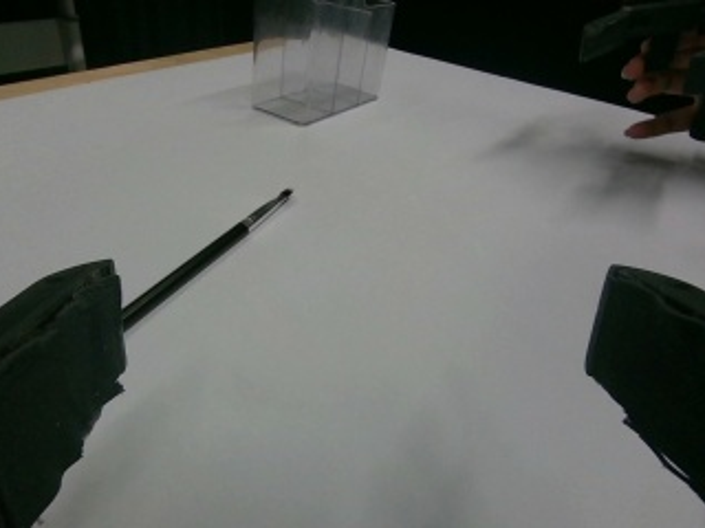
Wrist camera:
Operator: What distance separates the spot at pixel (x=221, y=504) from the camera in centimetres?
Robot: 13.8 cm
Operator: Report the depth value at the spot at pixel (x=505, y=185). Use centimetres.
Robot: 35.7 cm
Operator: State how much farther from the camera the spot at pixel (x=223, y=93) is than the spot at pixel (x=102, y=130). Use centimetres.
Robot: 9.8 cm
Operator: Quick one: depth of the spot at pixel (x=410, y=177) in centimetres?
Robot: 34.6 cm
